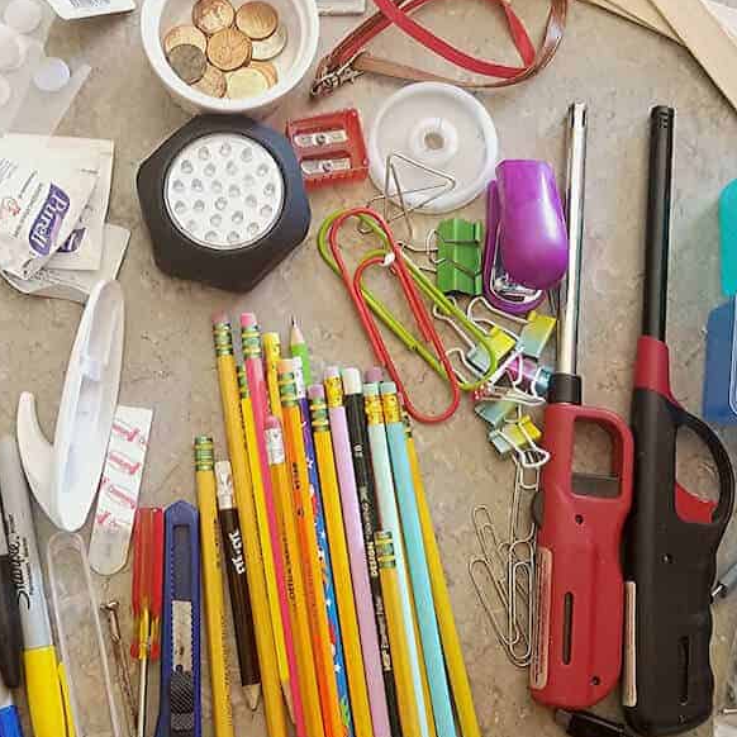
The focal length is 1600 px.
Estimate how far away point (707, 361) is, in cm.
66.3
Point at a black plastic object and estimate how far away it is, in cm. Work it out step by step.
Pixel: (670, 508)
Endpoints: (660, 108), (675, 731)
Size in the image = √((675 − 660)² + (731 − 108)²) = 623 px
Actual size ≈ 24.4 cm
Depth = focal length × actual size / size in the image = 1600 × 24.4 / 623 = 62.7 cm
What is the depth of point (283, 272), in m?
0.66
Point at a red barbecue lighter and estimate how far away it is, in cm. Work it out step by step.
Pixel: (580, 508)
Endpoints: (575, 108), (580, 705)
Size in the image = √((580 − 575)² + (705 − 108)²) = 597 px
Actual size ≈ 23.4 cm
Depth = focal length × actual size / size in the image = 1600 × 23.4 / 597 = 62.7 cm
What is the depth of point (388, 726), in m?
0.62
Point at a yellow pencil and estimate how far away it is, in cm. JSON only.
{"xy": [350, 628], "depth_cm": 62.3}
